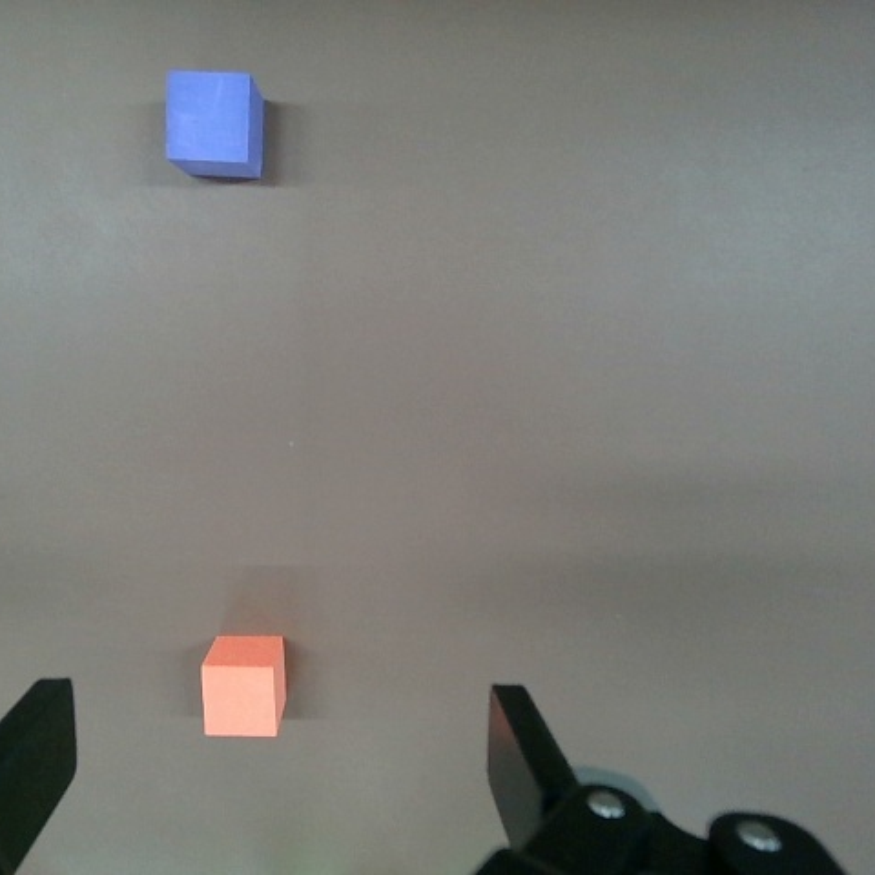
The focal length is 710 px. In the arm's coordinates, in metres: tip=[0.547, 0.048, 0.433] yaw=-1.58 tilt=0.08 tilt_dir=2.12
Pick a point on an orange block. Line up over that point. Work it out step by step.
Orange block: pixel (243, 673)
Where the gripper would land: (350, 430)
Offset right in the image ≈ -0.088 m
Offset up in the image ≈ -0.195 m
Image right, in the arm's axes = (cos(yaw), sin(yaw)) = (cos(-1.58), sin(-1.58)) = (-0.009, -1.000)
Image up, in the arm's axes = (-sin(yaw), cos(yaw)) = (1.000, -0.009)
Move = offset right * image right + offset up * image up = -0.088 * (-0.009, -1.000) + (-0.195) * (1.000, -0.009) = (-0.194, 0.090) m
New position = tip + move = (0.547, 0.048) + (-0.194, 0.090) = (0.353, 0.138) m
Length of the move = sqrt((-0.194)^2 + 0.090^2) = 0.214 m
Lined up already (within 0.02 m)? 0.214 >= 0.02, so no
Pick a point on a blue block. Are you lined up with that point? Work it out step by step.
Blue block: pixel (214, 119)
Where the gripper would land: (350, 430)
Offset right in the image ≈ -0.093 m
Offset up in the image ≈ 0.232 m
Image right, in the arm's axes = (cos(yaw), sin(yaw)) = (cos(-1.58), sin(-1.58)) = (-0.009, -1.000)
Image up, in the arm's axes = (-sin(yaw), cos(yaw)) = (1.000, -0.009)
Move = offset right * image right + offset up * image up = -0.093 * (-0.009, -1.000) + 0.232 * (1.000, -0.009) = (0.233, 0.091) m
New position = tip + move = (0.547, 0.048) + (0.233, 0.091) = (0.780, 0.139) m
Length of the move = sqrt(0.233^2 + 0.091^2) = 0.250 m
Lined up (within 0.02 m)? 0.250 >= 0.02, so no
